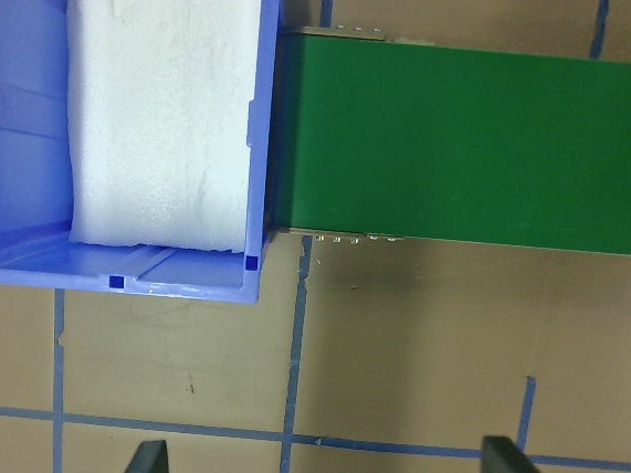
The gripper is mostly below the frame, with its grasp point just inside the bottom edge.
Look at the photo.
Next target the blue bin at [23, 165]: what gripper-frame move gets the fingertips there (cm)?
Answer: 21.0 to the left; 10.9 up; 24.3 forward
